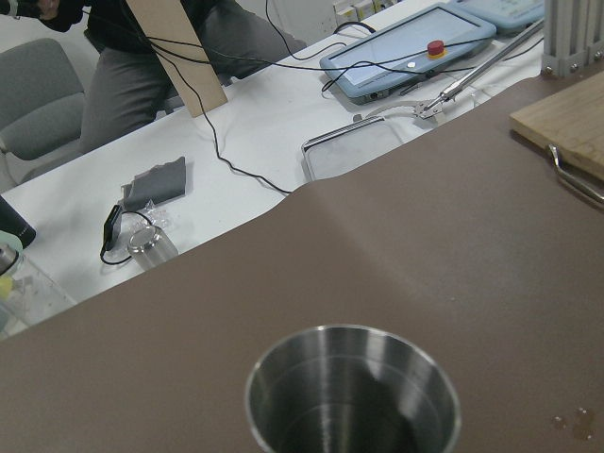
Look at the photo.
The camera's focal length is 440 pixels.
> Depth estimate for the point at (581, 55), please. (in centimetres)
About 49 centimetres from the camera.
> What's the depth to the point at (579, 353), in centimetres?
The depth is 29 centimetres.
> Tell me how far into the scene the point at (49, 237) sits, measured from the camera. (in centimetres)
Around 83 centimetres.
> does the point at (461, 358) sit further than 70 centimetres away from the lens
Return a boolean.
false
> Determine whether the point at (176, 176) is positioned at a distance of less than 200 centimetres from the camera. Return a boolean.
true
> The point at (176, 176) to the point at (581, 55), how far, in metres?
roughly 0.64 metres
